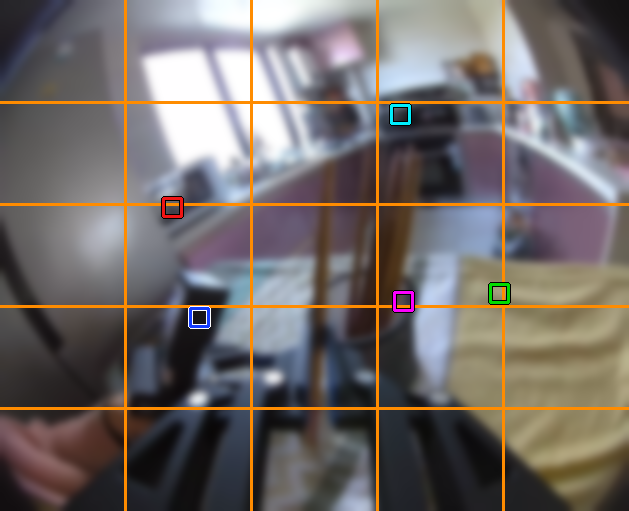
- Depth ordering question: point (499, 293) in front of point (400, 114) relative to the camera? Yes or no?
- yes
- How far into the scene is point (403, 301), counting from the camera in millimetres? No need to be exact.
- 204 millimeters
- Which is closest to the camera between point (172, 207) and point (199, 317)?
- point (199, 317)
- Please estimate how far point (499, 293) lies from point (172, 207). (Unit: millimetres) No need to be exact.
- 1144 millimeters
